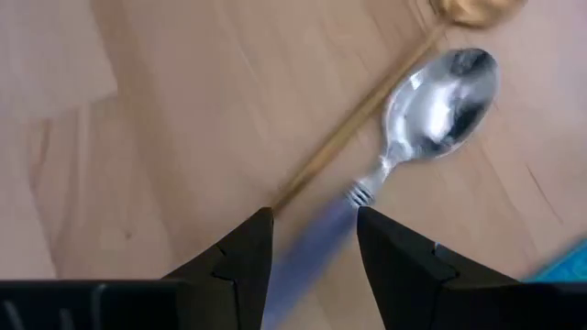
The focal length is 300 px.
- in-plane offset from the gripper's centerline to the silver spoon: Right: 5 cm, then up: 4 cm
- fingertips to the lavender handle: 3 cm
